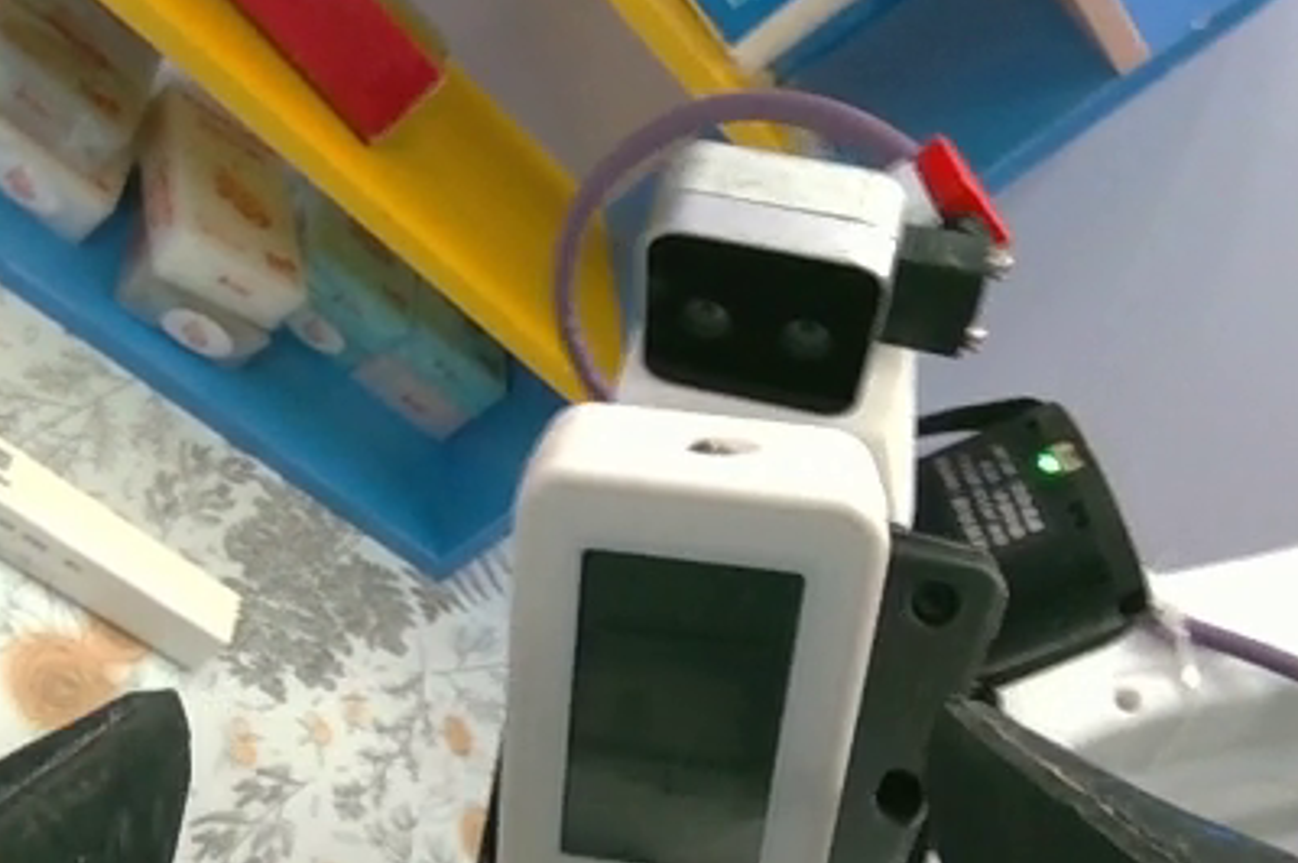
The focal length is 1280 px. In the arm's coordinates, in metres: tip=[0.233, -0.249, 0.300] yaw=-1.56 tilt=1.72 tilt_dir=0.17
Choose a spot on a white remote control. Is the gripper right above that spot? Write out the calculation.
White remote control: at (676, 725)
Where the gripper would land: below the image
Offset right in the image ≈ -0.002 m
Offset up in the image ≈ -0.015 m (measured in the arm's xy plane; from this camera angle, the point appears above the landing spot)
Image right, in the arm's axes = (cos(yaw), sin(yaw)) = (cos(-1.56), sin(-1.56)) = (0.011, -1.000)
Image up, in the arm's axes = (-sin(yaw), cos(yaw)) = (1.000, 0.011)
Move = offset right * image right + offset up * image up = -0.002 * (0.011, -1.000) + (-0.015) * (1.000, 0.011) = (-0.015, 0.002) m
Target = tip + move = (0.233, -0.249) + (-0.015, 0.002) = (0.218, -0.247) m
Distance to move = sqrt((-0.015)^2 + 0.002^2) = 0.015 m
Lined up (within 0.02 m)? 0.015 < 0.02, so yes
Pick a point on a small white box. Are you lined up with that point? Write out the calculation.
Small white box: at (37, 523)
Where the gripper would land: below the image
Offset right in the image ≈ -0.012 m
Offset up in the image ≈ 0.259 m
Image right, in the arm's axes = (cos(yaw), sin(yaw)) = (cos(-1.56), sin(-1.56)) = (0.011, -1.000)
Image up, in the arm's axes = (-sin(yaw), cos(yaw)) = (1.000, 0.011)
Move = offset right * image right + offset up * image up = -0.012 * (0.011, -1.000) + 0.259 * (1.000, 0.011) = (0.259, 0.015) m
Target = tip + move = (0.233, -0.249) + (0.259, 0.015) = (0.492, -0.234) m
Distance to move = sqrt(0.259^2 + 0.015^2) = 0.259 m
Lined up (within 0.02 m)? 0.259 >= 0.02, so no
